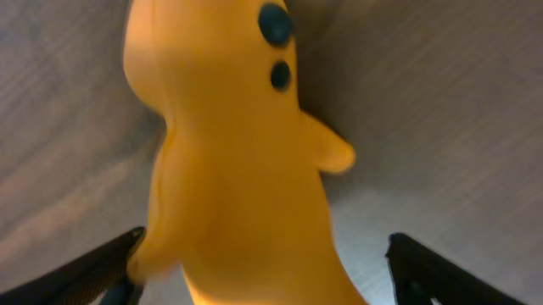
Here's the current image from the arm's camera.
* **point (90, 131) range from camera (millimetres):** 153
* **point (25, 275) observed depth (millimetres):** 163
* **estimated depth of point (415, 185) (millimetres):** 138
* **viewer distance to point (355, 256) (millimetres):** 143
* **point (104, 235) distance from viewpoint (millimetres):** 156
* **point (53, 47) depth from viewpoint (millimetres):** 151
